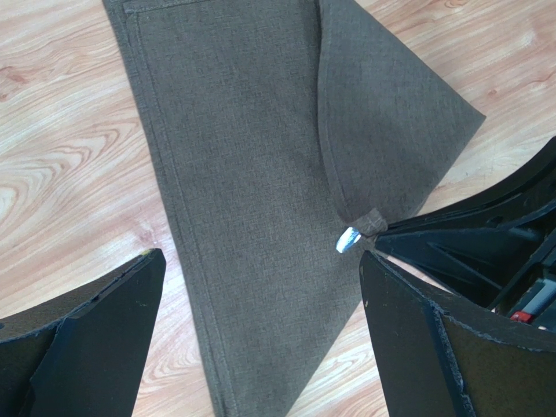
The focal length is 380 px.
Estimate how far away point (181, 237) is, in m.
0.347
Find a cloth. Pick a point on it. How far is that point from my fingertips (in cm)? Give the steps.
Where the fingertips would meet: pixel (261, 260), depth: about 14.9 cm
Cloth: pixel (308, 126), depth: about 35.5 cm
Forward = object depth - fingertip depth = 35.5 - 14.9 = 20.6 cm
Right of the fingertips: about 4.3 cm
Down from the fingertips: about -10.0 cm
Distance = sqrt(forward^2 + right^2 + down^2) = sqrt(20.6^2 + 4.3^2 + (-10.0)^2) = 23.3 cm
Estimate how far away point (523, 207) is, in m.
0.193
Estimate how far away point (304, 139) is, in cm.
35.5
